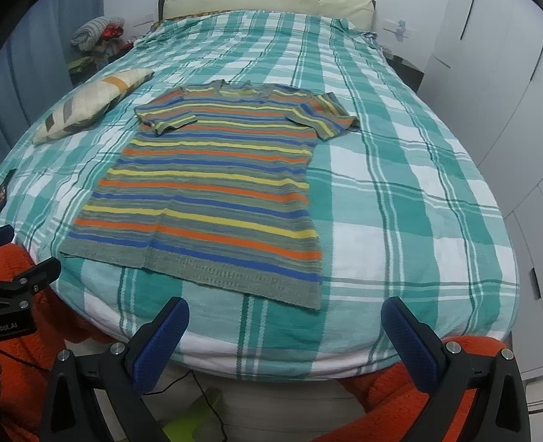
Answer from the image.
Depth reading at the spot at (435,287)? Tell me briefly.
Roughly 25.0 cm from the viewpoint.
What distance is the spot at (450,200) from the camera at? Tell me briefly.
Roughly 33.4 cm from the viewpoint.
For the log: distance between the spot at (435,287) and the spot at (197,317)? Tell me briefly.
Best guess: 32.0 cm.
I'd like the distance from the camera to the spot at (262,425). Tell me briefly.
54.9 cm or so.
